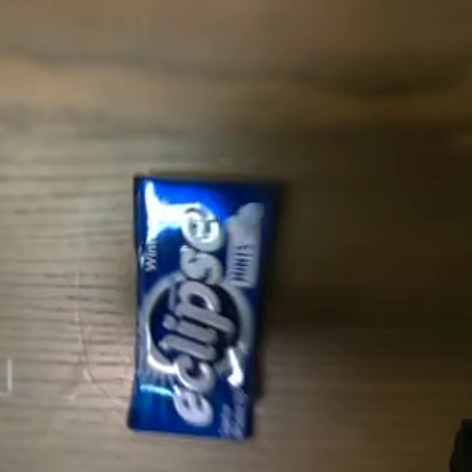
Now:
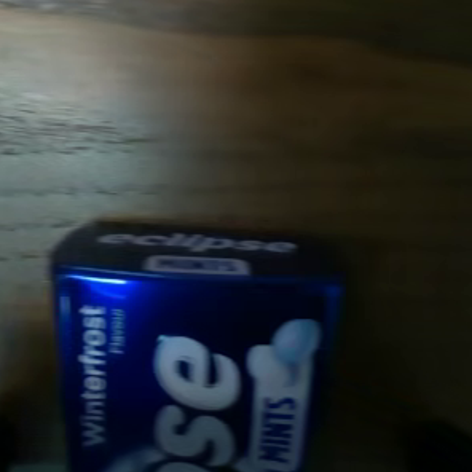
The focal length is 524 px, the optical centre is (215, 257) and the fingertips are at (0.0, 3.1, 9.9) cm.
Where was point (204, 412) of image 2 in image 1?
[204, 252]
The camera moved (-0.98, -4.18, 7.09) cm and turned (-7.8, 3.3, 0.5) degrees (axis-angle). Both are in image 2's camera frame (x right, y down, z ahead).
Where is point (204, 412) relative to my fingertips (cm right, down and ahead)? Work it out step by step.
Same point in image 1: (204, 252)
Lens distortion: small
Corrected for the turn = (204, 252) rotated by (7.8, -3.3, -0.5) degrees = (173, 180)
Shift in y = 180 - 412 = -232 px
Pixels from centre = 180 - 257 = -77 px
Depth = (focal length * move down - pixels from centre * move ahead) / shift = (524 * (-4.18) - (-77) * 7.09) / (-232) = (-2190.32 - (-545.93)) / (-232) = -1644.39 / (-232) = 7.1 cm
Right of the camera = (x - centre x) * depth / focal length = (204 - 215) * 7.1 / 524 = -0.1 cm
Down from the camera = (y - centre y) * depth / focal length = (412 - 257) * 7.1 / 524 = 2.1 cm
From the fingertips = (right, down, depth) - fingertips = (-0.1, 2.1, 7.1) - (0.0, 3.1, 9.9) = (-0.1, -1.0, -2.8) cm
Between the fingers? no
